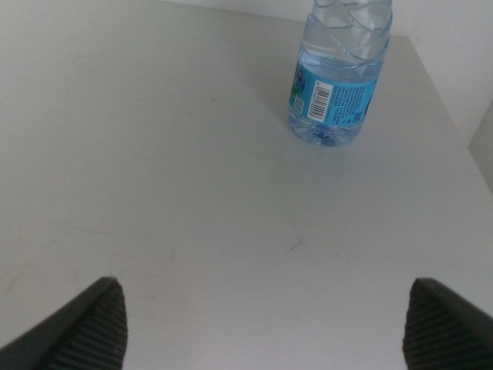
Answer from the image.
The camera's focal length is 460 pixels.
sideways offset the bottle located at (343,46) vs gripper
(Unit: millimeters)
Right by 65 mm.
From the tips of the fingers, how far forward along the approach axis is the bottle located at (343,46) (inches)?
9.9 in.
